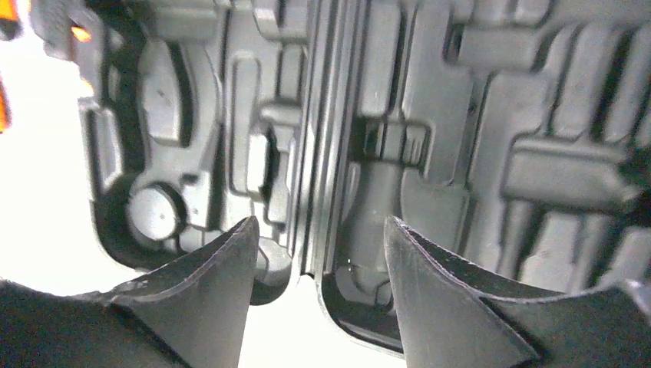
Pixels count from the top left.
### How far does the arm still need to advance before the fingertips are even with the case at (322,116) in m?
0.042 m

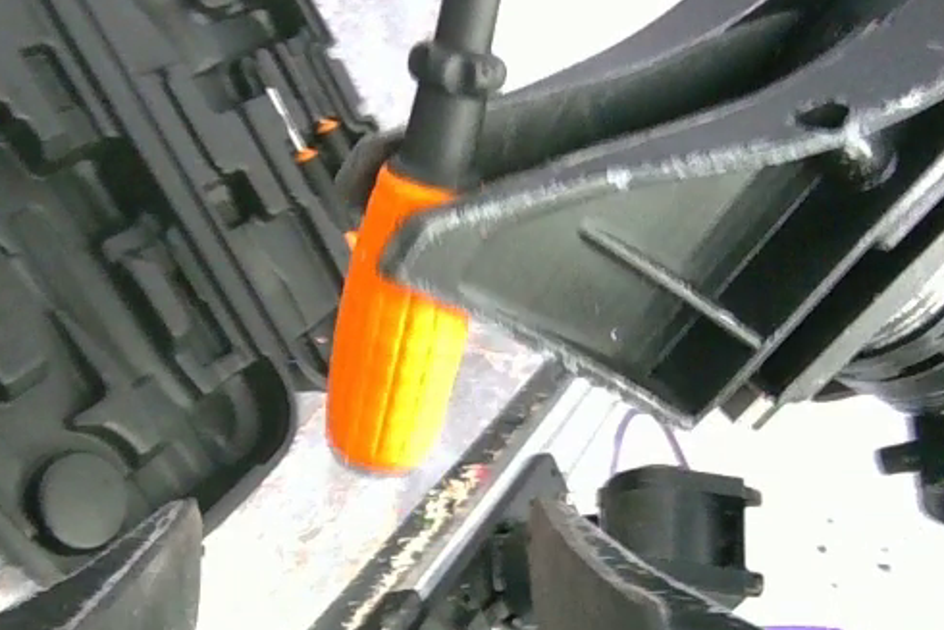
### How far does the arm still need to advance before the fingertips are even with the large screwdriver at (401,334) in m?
0.026 m

